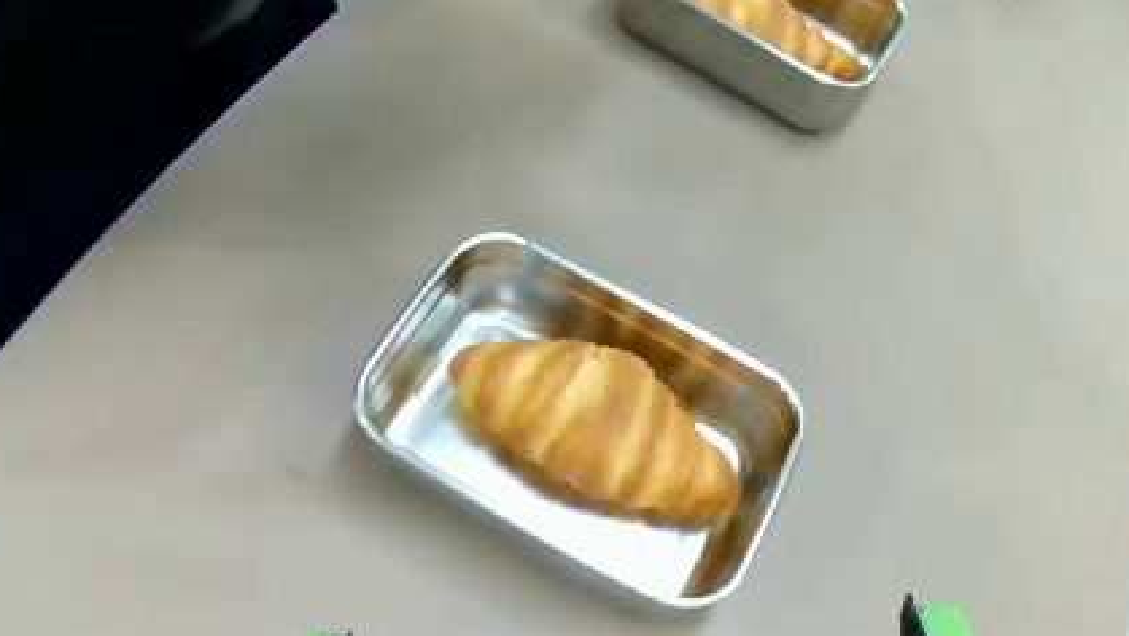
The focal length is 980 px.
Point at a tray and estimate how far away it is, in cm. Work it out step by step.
Pixel: (497, 287)
Edge pixels: (398, 321), (766, 519)
Size in the image = √((766 − 398)² + (519 − 321)²) = 418 px
Physical size ≈ 19.3 cm
Distance = focal length × physical size ÷ size in the image = 980 × 19.3 ÷ 418 = 45.2 cm
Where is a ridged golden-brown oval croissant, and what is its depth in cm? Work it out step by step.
Pixel: (583, 410)
Edge pixels: (451, 365), (736, 479)
Size in the image = √((736 − 451)² + (479 − 365)²) = 307 px
Physical size ≈ 14.4 cm
Distance = focal length × physical size ÷ size in the image = 980 × 14.4 ÷ 307 = 46.0 cm
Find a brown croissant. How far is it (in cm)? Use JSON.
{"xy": [755, 12], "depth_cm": 61.4}
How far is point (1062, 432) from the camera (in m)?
0.548
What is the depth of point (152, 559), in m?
0.404
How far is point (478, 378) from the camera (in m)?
0.453
